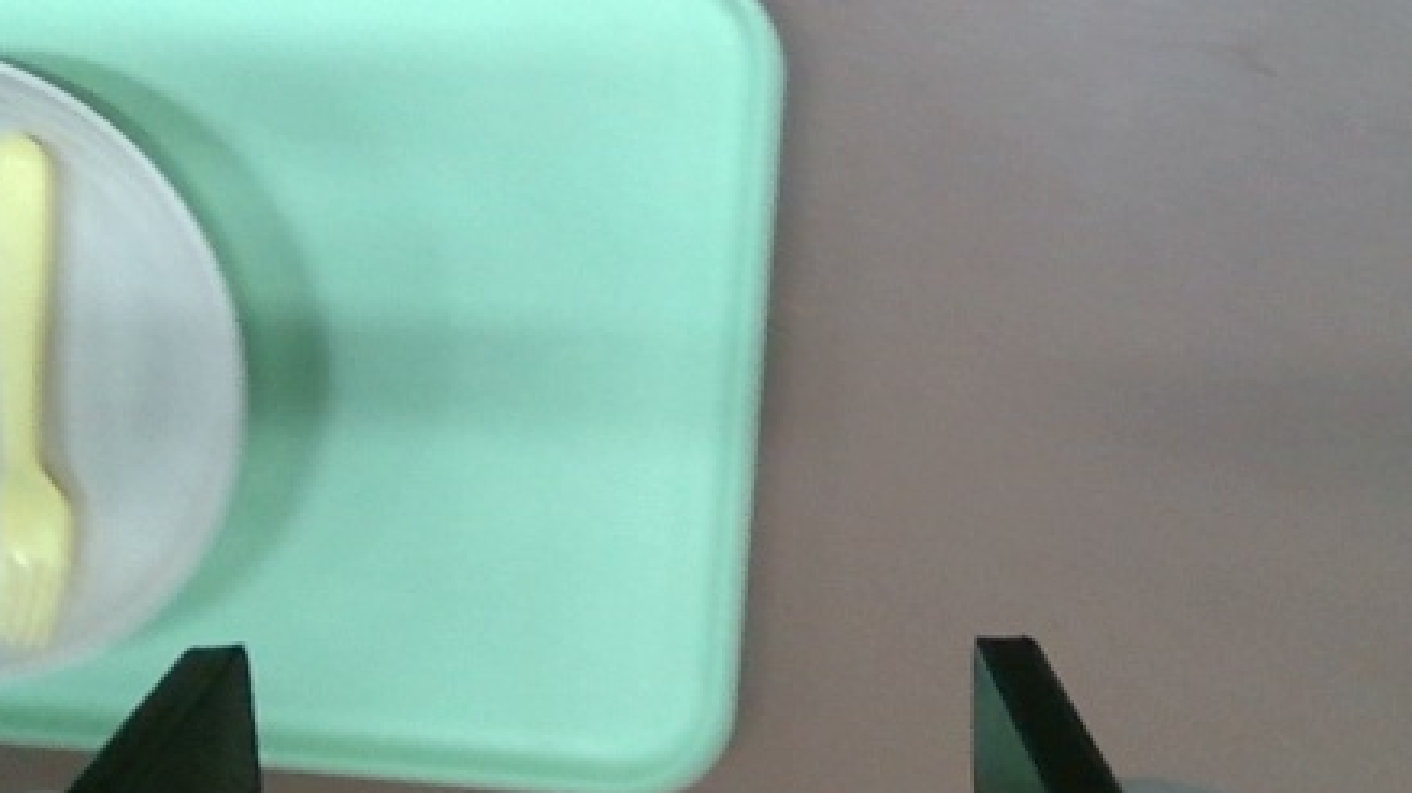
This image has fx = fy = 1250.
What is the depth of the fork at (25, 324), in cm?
40.2
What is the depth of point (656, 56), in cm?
37.0
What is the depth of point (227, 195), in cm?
38.3
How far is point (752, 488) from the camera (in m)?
0.387
